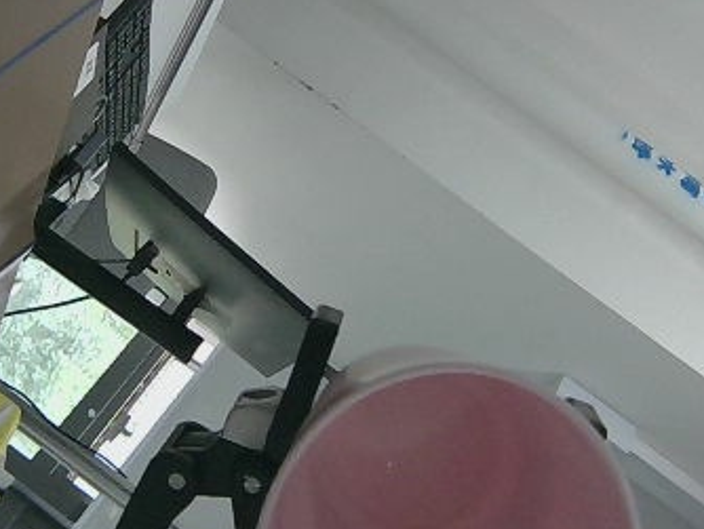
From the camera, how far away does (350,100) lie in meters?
2.468

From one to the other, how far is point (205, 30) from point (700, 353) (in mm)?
1539

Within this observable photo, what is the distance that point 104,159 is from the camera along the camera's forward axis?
154.9 centimetres

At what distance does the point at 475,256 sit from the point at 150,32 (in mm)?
1371

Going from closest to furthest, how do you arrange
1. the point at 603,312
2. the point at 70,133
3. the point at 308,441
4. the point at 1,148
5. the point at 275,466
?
the point at 308,441
the point at 275,466
the point at 1,148
the point at 70,133
the point at 603,312

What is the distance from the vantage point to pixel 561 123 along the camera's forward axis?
8.498 ft

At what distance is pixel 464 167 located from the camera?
2.516 m

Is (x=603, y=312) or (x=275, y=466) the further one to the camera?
(x=603, y=312)

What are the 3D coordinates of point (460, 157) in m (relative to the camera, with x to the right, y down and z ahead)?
(0.275, -0.275, 2.525)

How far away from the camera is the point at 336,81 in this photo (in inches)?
97.60

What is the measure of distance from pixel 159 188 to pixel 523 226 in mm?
1589

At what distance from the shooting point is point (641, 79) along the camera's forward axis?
9.283 feet

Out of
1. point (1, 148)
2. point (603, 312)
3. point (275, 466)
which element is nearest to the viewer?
point (275, 466)

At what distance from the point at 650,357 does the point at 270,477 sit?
7.812 ft

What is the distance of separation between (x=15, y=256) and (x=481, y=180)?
160.1 centimetres

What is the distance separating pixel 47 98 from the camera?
2.754 ft

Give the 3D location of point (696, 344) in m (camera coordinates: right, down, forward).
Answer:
(0.845, 0.194, 2.539)

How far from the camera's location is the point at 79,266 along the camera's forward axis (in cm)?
124.8

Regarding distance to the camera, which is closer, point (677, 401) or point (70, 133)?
point (70, 133)

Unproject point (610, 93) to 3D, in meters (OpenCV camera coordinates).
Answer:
(0.739, -0.494, 2.883)

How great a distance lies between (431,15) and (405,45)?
0.349 feet

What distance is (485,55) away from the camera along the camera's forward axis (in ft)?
8.466

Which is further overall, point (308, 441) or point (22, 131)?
point (22, 131)
